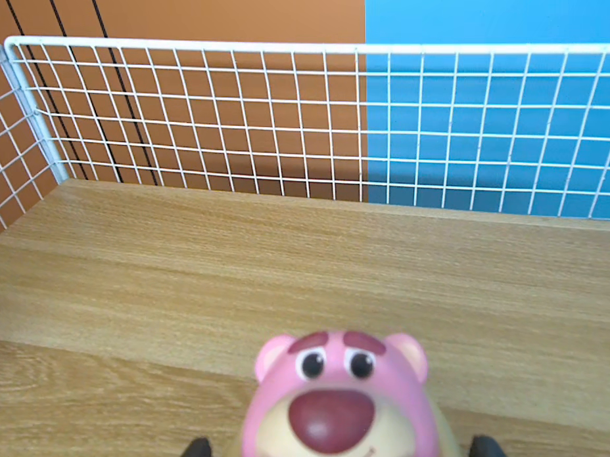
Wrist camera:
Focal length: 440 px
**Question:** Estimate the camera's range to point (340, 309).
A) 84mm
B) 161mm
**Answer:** B

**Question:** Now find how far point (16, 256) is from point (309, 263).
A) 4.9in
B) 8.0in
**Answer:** A

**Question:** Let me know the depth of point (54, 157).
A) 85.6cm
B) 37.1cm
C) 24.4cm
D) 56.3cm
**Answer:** C

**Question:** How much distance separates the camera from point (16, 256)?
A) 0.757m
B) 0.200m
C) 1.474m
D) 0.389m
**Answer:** B

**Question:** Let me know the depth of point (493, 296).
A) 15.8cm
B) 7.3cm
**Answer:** A

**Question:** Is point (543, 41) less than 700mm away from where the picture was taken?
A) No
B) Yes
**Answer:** B

